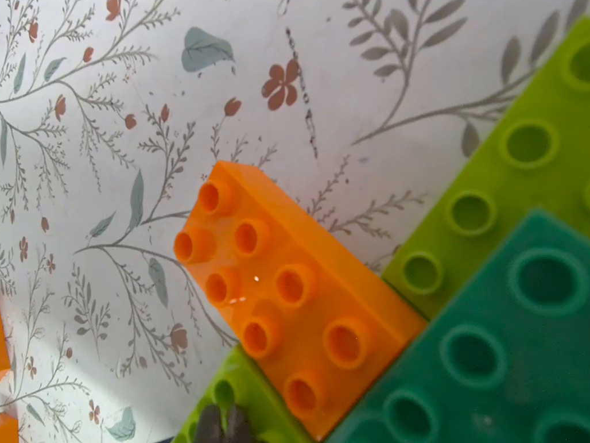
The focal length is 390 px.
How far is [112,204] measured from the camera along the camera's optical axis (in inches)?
7.73

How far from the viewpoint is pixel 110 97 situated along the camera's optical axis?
198 millimetres

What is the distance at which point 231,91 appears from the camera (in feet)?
0.505

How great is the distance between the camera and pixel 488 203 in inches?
3.01

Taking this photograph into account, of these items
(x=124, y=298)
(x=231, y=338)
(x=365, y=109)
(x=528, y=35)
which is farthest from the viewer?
(x=124, y=298)

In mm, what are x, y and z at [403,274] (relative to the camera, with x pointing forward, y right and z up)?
(83, 21, -10)

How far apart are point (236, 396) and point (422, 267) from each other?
4.9 centimetres

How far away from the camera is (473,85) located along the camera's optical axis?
111 mm

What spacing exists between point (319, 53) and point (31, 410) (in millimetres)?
289

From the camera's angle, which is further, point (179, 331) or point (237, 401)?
point (179, 331)

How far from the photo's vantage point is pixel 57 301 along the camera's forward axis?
22.8cm

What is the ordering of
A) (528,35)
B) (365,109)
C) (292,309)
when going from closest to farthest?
(292,309) → (528,35) → (365,109)

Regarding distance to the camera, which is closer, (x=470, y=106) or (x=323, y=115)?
(x=470, y=106)

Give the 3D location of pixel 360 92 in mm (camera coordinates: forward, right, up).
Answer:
(127, 20, 38)

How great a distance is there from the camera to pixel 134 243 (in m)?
0.187

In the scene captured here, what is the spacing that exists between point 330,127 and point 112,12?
153 millimetres

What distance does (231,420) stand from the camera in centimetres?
8.7

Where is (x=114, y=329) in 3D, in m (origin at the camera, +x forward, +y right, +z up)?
(0.195, -0.098, -0.054)

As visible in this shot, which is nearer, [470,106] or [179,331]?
[470,106]

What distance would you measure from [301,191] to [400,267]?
0.194 ft

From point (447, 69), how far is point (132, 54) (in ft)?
0.498

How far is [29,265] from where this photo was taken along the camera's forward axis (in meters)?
0.250
